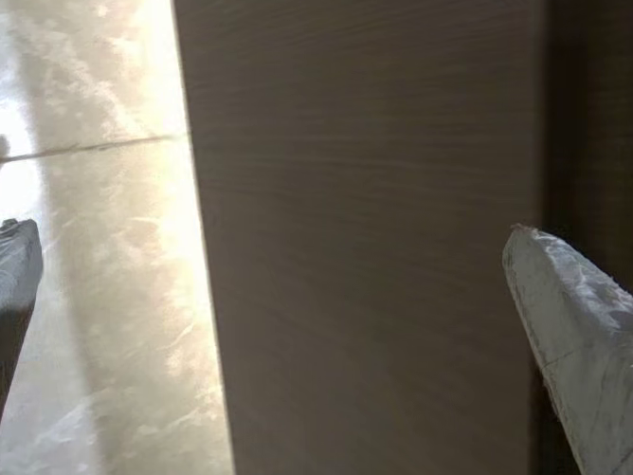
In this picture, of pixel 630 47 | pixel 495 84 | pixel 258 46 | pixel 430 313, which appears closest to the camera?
pixel 630 47

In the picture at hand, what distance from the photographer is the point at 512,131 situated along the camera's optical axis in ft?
0.639

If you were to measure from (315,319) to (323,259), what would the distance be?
0.037m

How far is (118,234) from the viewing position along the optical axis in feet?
1.951

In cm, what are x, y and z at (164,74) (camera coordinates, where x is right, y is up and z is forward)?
(-15.0, 16.0, 60.6)

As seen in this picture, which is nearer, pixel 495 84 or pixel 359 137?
pixel 495 84

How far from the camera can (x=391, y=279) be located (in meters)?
0.260

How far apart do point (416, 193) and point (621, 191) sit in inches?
3.06

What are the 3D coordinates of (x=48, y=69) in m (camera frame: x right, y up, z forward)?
(-0.242, 0.152, 0.541)

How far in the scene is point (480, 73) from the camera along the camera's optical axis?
0.199 m

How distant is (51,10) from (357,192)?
0.415 meters

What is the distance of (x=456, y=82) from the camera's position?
20.7cm

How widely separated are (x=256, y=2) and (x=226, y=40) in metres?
0.039

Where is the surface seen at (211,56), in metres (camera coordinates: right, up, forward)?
(-0.060, 0.102, 0.353)

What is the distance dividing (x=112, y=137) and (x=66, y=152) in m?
0.046

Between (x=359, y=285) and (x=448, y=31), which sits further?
(x=359, y=285)

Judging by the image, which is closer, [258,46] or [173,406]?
[258,46]

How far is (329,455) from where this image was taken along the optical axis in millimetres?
334

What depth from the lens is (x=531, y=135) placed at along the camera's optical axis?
18.9 cm

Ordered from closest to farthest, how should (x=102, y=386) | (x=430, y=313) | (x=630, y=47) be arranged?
(x=630, y=47) → (x=430, y=313) → (x=102, y=386)

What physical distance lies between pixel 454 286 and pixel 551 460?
65 millimetres

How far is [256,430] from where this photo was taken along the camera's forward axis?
41.4 cm

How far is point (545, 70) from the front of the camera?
181mm
